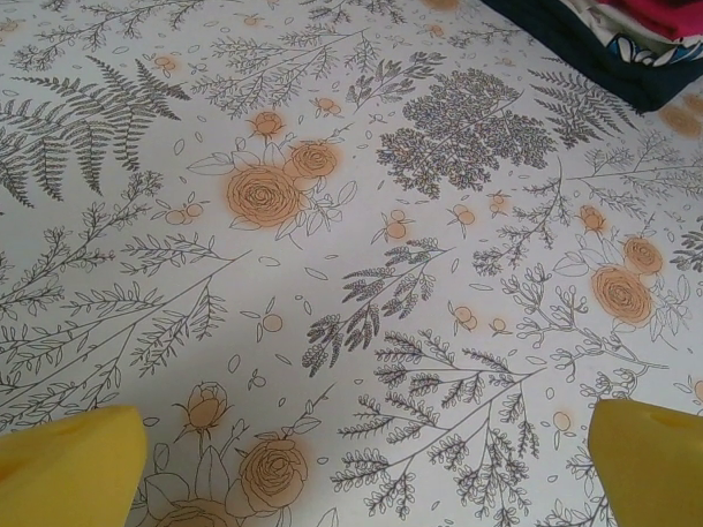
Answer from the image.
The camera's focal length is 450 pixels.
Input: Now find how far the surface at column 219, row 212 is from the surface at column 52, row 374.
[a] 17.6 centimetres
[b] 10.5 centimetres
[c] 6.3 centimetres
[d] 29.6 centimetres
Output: b
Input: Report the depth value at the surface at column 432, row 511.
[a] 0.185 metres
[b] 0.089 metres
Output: a
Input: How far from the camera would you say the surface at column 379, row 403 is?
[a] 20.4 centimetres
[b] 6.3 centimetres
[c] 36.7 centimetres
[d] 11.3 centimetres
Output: a
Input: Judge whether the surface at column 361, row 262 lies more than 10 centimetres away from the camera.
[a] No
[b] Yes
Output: b
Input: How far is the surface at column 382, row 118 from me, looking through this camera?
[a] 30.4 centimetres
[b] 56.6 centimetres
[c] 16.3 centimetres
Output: a
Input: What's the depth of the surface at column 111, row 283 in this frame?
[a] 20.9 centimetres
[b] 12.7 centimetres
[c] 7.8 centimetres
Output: a
